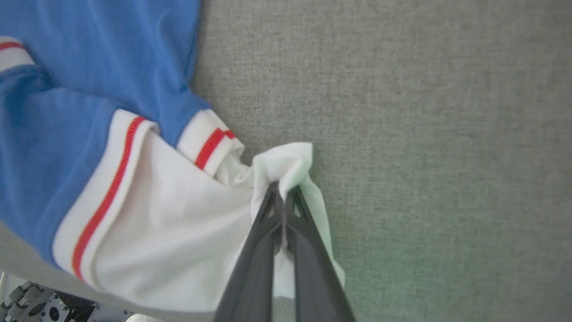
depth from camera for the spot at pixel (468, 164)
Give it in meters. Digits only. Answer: 0.086
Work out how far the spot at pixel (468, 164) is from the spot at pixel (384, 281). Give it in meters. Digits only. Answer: 0.059
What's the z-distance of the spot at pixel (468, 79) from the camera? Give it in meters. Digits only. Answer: 0.083
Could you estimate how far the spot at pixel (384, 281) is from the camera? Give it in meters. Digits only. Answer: 0.094
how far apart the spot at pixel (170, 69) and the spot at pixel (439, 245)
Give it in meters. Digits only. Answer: 0.131
